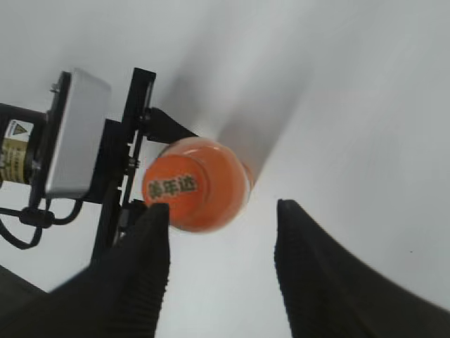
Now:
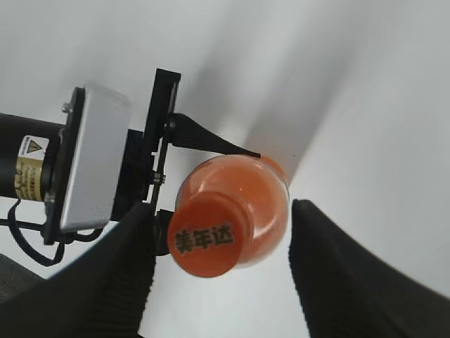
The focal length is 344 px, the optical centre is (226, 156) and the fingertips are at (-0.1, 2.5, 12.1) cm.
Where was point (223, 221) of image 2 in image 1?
[187, 173]
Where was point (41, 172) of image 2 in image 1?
[25, 153]
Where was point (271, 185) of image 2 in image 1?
[233, 164]
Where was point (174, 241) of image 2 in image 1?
[147, 190]
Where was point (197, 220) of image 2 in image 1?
[167, 172]
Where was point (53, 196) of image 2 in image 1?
[39, 164]
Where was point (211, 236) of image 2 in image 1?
[178, 185]
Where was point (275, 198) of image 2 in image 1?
[235, 176]
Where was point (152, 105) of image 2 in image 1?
[129, 99]
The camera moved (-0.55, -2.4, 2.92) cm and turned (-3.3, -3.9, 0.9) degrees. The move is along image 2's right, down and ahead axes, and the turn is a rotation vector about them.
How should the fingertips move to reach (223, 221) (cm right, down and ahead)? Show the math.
Match in image 1: (187, 173)
Lens distortion: small
Without the rotation = (187, 173) rotated by (3.3, 3.9, -0.9) degrees = (211, 154)
Disparity in y = 154 - 221 = -67 px
Pixels from centre = 154 - 156 = -2 px
Depth = (focal length * move down - pixels from centre * move ahead) / disparity = (344 * (-2.4) - (-2) * 2.92) / (-67) = (-825.6 - (-5.84)) / (-67) = -819.76 / (-67) = 12.2 cm
Right of the camera = (x - centre x) * depth / focal length = (223 - 226) * 12.2 / 344 = -0.1 cm
Down from the camera = (y - centre y) * depth / focal length = (221 - 156) * 12.2 / 344 = 2.3 cm
From the fingertips = (right, down, depth) - fingertips = (-0.1, 2.3, 12.2) - (-0.1, 2.5, 12.1) = (0.0, -0.2, 0.1) cm
Would the fingertips close on that exact spot? yes
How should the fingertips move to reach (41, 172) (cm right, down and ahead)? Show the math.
Match in image 1: (25, 153)
Lens distortion: small
Without the rotation = (25, 153) rotated by (3.3, 3.9, -0.9) degrees = (55, 136)
Disparity in y = 136 - 172 = -36 px
Pixels from centre = 136 - 156 = -20 px
Depth = (focal length * move down - pixels from centre * move ahead) / disparity = (344 * (-2.4) - (-20) * 2.92) / (-36) = (-825.6 - (-58.4)) / (-36) = -767.2 / (-36) = 21.3 cm
Right of the camera = (x - centre x) * depth / focal length = (41 - 226) * 21.3 / 344 = -11.5 cm
Down from the camera = (y - centre y) * depth / focal length = (172 - 156) * 21.3 / 344 = 1.0 cm
From the fingertips = (right, down, depth) - fingertips = (-11.5, 1.0, 21.3) - (-0.1, 2.5, 12.1) = (-11.4, -1.5, 9.2) cm
Would the fingertips close on that exact spot? no
